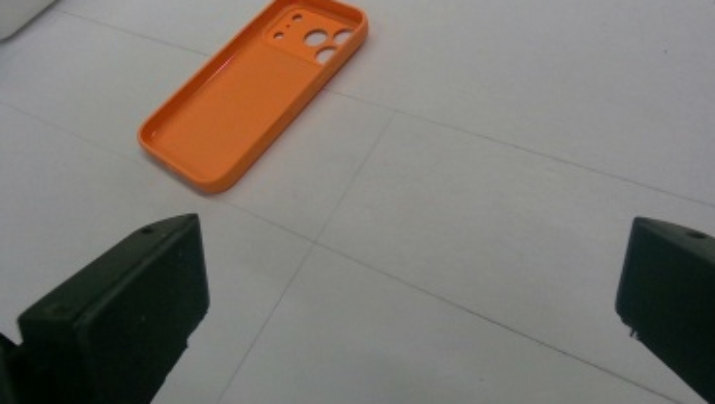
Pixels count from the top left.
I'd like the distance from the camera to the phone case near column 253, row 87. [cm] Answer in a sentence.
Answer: The phone case near column 253, row 87 appears at a camera distance of 27.1 cm.
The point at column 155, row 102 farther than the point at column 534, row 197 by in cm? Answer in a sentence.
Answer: Measured from the camera, the point at column 155, row 102 sits behind the point at column 534, row 197 by 7.8 cm.
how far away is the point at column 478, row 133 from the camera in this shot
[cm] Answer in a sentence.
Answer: The point at column 478, row 133 sits 23.0 cm from the camera.
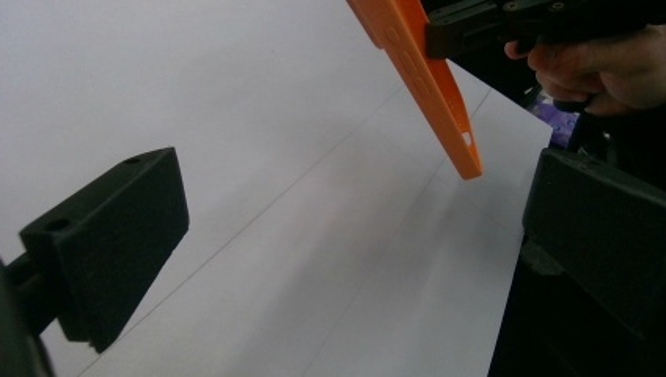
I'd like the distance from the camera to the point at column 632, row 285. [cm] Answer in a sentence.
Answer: The point at column 632, row 285 appears at a camera distance of 6.4 cm.
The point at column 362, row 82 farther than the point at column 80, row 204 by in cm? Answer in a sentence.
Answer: Measured from the camera, the point at column 362, row 82 sits behind the point at column 80, row 204 by 34.3 cm.
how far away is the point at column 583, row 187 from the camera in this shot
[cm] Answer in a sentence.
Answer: The point at column 583, row 187 sits 7.3 cm from the camera.
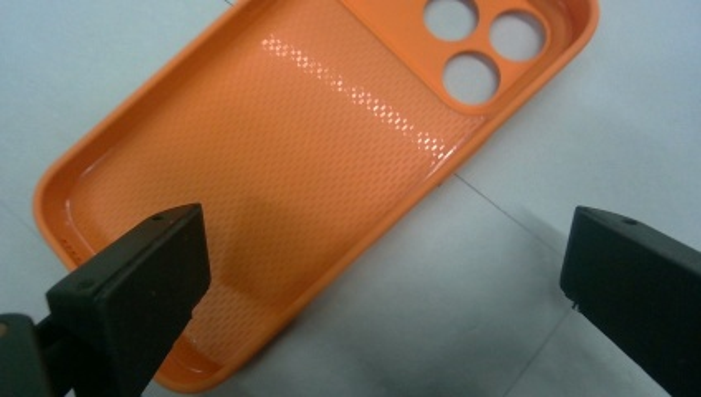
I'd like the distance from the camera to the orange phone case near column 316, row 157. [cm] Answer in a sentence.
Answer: The orange phone case near column 316, row 157 appears at a camera distance of 10.5 cm.
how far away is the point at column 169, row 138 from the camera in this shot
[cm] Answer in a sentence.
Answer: The point at column 169, row 138 sits 10.6 cm from the camera.
